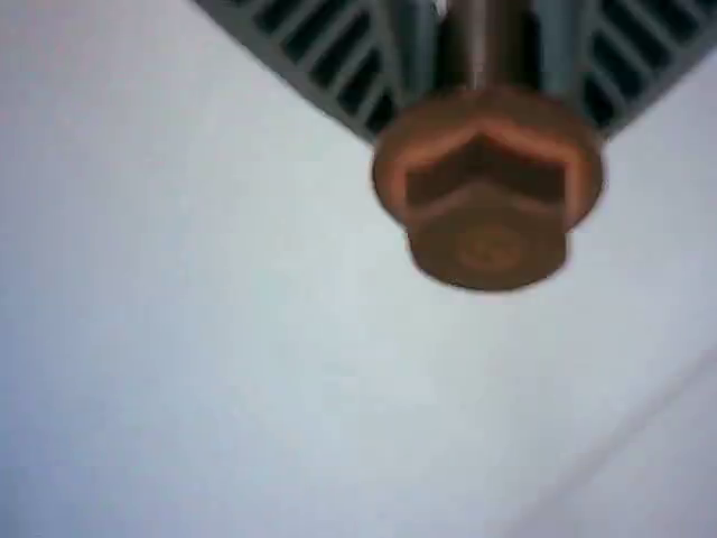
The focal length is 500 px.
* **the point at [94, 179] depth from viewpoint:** 213 millimetres
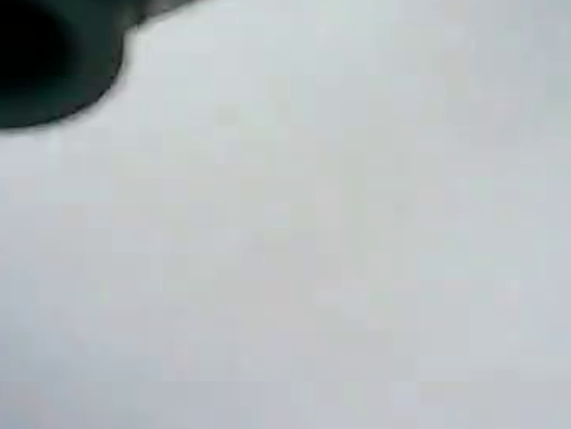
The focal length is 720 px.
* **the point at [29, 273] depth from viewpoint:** 195 millimetres
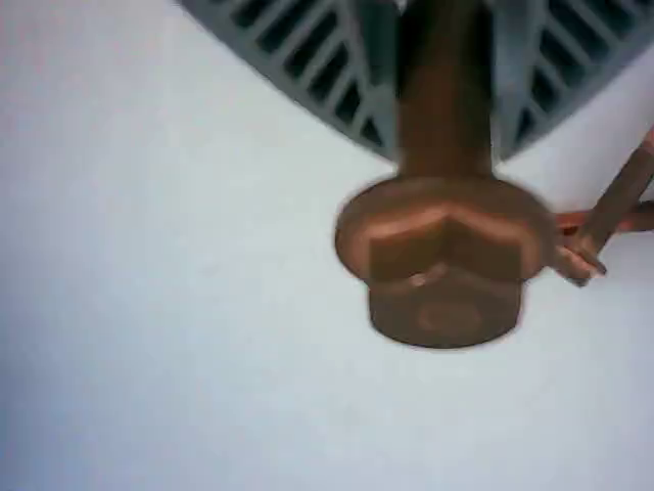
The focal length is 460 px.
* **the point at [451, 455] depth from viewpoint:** 283 millimetres
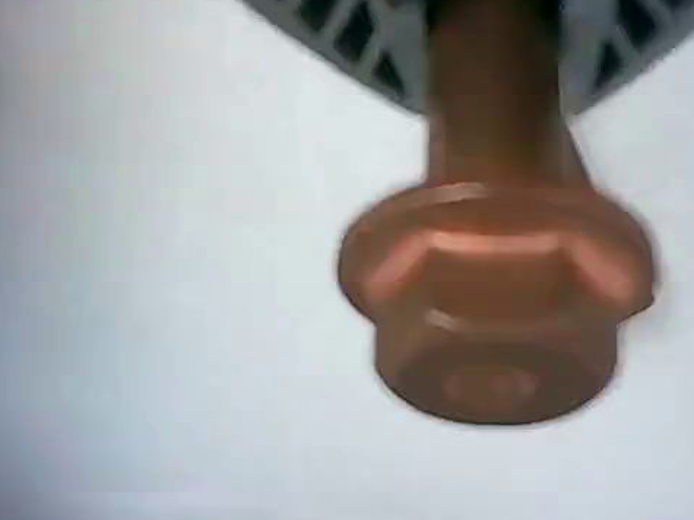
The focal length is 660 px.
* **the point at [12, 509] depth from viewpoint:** 289 millimetres
